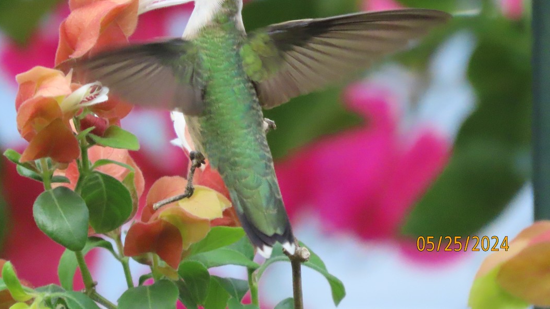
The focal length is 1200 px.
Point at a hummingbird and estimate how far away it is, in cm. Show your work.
Location: (245, 76)
Endpoints: (136, 104), (447, 14)
Size in pixels = √((447 - 136)² + (104 - 14)²) = 324 px
Physical size ≈ 7.5 cm
Depth = focal length · physical size / size in pixels = 1200 · 7.5 / 324 = 27.8 cm
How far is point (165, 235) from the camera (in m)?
0.23
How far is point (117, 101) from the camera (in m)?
0.24
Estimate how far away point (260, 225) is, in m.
0.25
